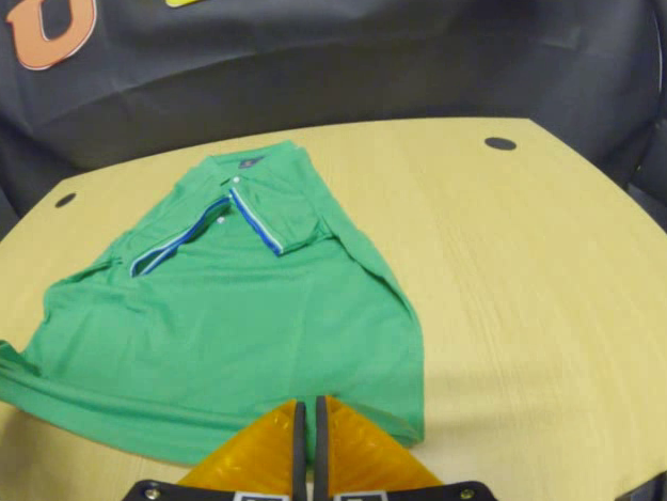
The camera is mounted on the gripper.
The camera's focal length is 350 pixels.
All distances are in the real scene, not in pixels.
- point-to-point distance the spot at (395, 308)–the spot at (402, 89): 49.9 cm.
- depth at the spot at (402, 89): 56.7 cm.
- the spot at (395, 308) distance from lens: 27.0 cm.
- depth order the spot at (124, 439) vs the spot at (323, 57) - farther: The spot at (323, 57).
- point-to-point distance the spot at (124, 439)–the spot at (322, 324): 19.2 cm.
